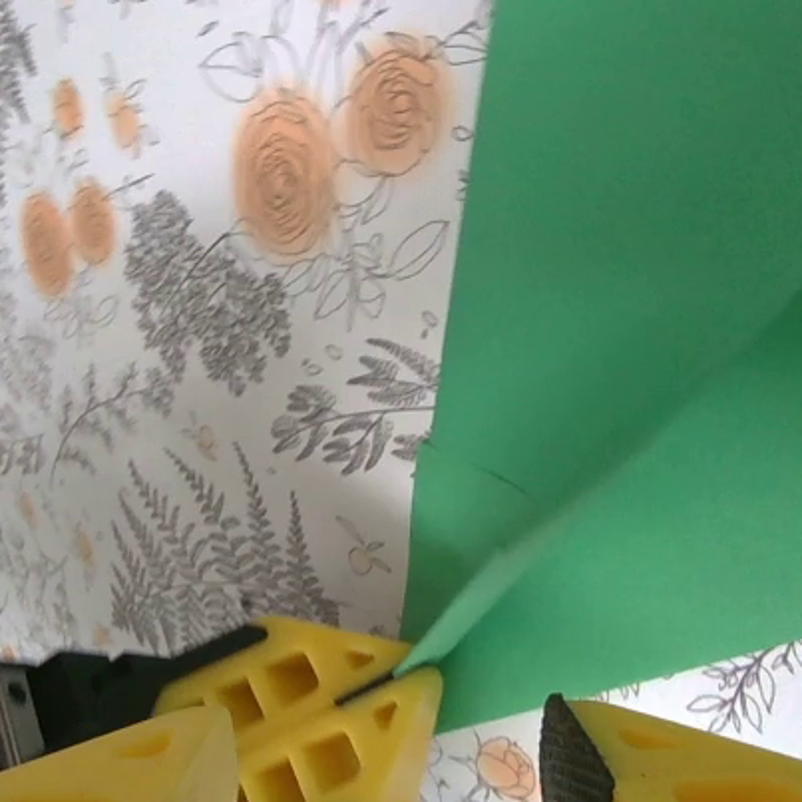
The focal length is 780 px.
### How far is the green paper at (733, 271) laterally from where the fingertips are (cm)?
5.8 cm to the right.

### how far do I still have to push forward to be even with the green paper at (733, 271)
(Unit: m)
Approx. 0.061 m.

